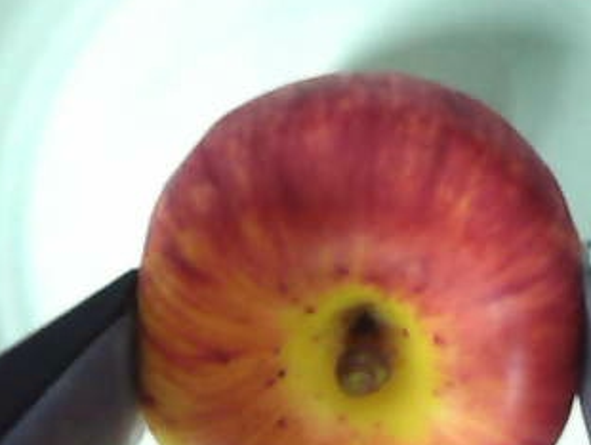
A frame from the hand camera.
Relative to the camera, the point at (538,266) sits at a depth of 0.111m.
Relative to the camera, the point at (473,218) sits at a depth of 0.109m.
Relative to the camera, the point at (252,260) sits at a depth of 0.111m.
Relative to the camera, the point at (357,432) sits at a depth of 0.116m.
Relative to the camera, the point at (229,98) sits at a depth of 0.187m.
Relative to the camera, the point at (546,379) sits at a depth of 0.113m.
